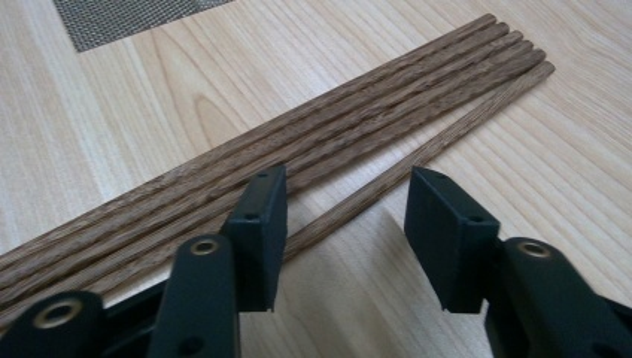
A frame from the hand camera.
Tell me the distance from the camera to the point at x=500, y=73. Answer: ~0.142 metres.
Tell me the distance from the camera to the point at x=307, y=154. Answer: ~0.118 metres.
Tell me the distance from the camera to the point at x=456, y=85. Answer: ~0.137 metres.
